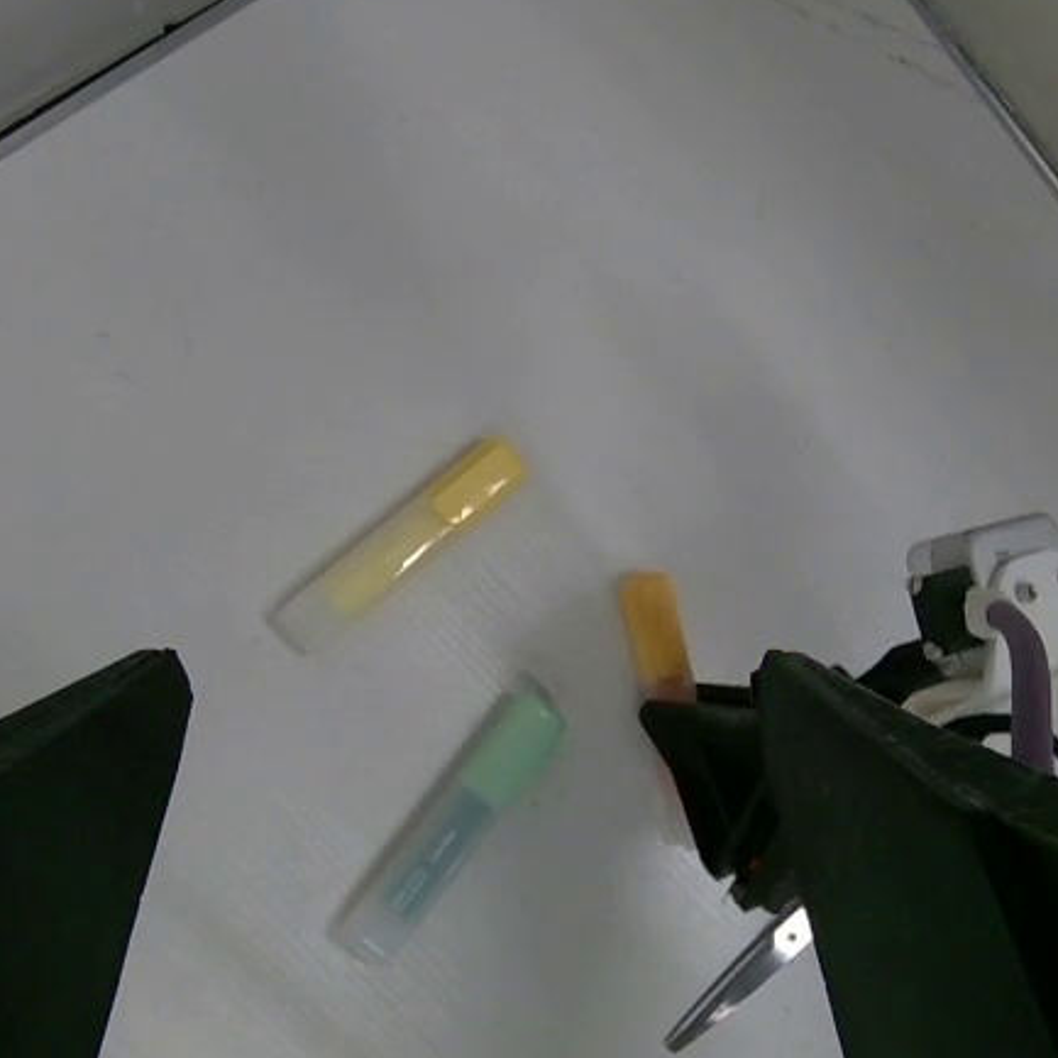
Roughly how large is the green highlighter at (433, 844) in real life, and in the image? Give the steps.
True size ≈ 12.0 cm
Edge pixels: (349, 949), (548, 701)
Size in pixels = sqrt((548 - 349)^2 + (949 - 701)^2) = 318 px
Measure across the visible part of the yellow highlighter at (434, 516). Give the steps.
True size ≈ 12.0 cm
Edge pixels: (286, 638), (517, 449)
Size in pixels = sqrt((517 - 286)^2 + (638 - 449)^2) = 298 px
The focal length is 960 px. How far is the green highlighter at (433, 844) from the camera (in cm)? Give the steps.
Depth = focal length * true size / size in pixels = 960 * 12.0 / 318 = 36.2 cm
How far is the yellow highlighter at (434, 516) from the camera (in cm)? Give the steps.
Depth = focal length * true size / size in pixels = 960 * 12.0 / 298 = 38.7 cm
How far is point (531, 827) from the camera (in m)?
0.388
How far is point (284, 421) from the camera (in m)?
0.376
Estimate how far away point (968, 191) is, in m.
0.511
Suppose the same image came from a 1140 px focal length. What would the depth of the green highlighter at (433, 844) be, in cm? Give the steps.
Depth = focal length * true size / size in pixels = 1140 * 12.0 / 318 = 43.0 cm
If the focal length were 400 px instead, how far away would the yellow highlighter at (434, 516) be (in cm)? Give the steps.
Depth = focal length * true size / size in pixels = 400 * 12.0 / 298 = 16.1 cm
